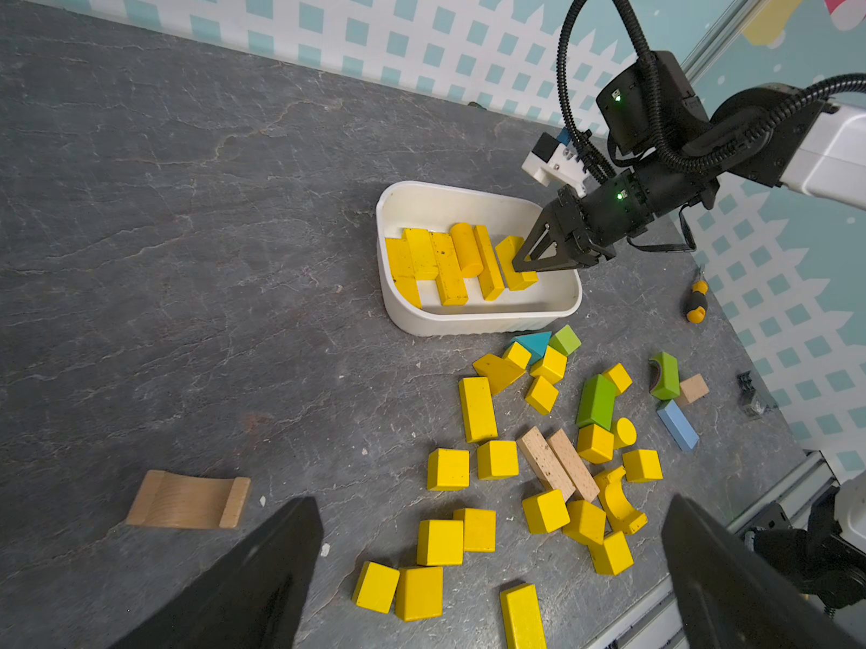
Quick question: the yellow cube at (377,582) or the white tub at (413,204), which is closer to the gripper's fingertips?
The yellow cube.
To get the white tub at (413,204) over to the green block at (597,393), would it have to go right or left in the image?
Right.
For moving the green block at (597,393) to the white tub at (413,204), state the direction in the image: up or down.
Up.
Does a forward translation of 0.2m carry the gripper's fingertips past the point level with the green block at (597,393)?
Nope.
